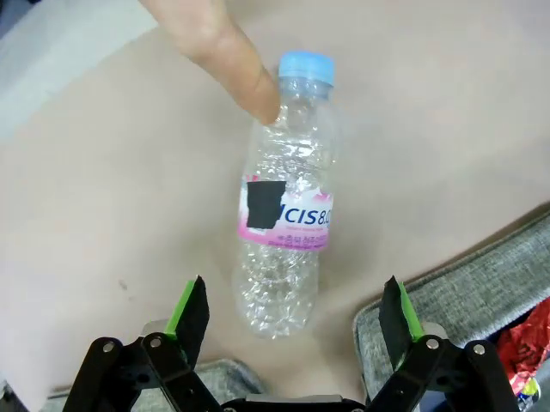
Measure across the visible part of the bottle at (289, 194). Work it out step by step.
True size ≈ 4.9 cm
Opposite edges: (240, 190), (332, 199)
Size in pixels = sqrt((332 - 240)^2 + (199 - 190)^2) = 92 px
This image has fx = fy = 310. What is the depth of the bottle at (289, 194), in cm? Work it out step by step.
Depth = focal length * true size / size in pixels = 310 * 4.9 / 92 = 16.5 cm
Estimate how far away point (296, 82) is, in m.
0.160
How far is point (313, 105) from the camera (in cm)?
16.5
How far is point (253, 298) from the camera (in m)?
0.177
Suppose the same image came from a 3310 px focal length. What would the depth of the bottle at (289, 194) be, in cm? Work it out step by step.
Depth = focal length * true size / size in pixels = 3310 * 4.9 / 92 = 176.3 cm
